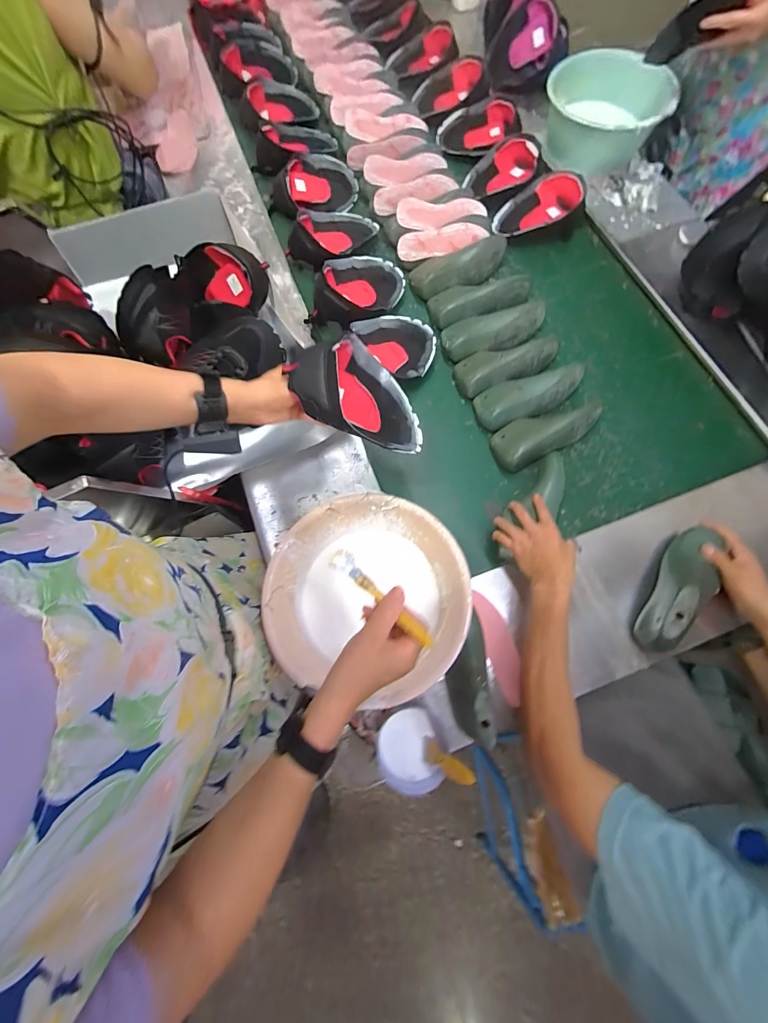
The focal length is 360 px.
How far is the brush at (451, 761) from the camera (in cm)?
48.5
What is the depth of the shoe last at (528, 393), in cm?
77.0
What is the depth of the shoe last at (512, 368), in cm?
79.5
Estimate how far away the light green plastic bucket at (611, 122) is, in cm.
92.9
